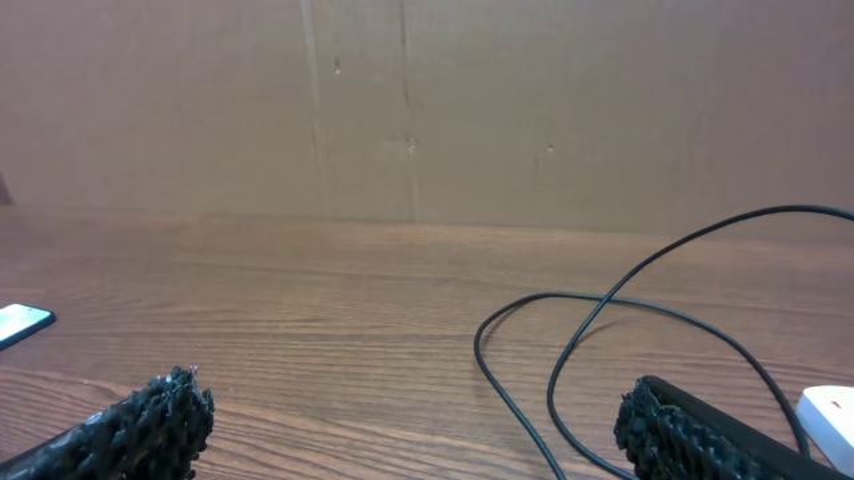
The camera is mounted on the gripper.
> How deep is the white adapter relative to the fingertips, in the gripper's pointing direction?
141 millimeters
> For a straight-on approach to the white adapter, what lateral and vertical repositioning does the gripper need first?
right by 262 millimeters / down by 146 millimeters
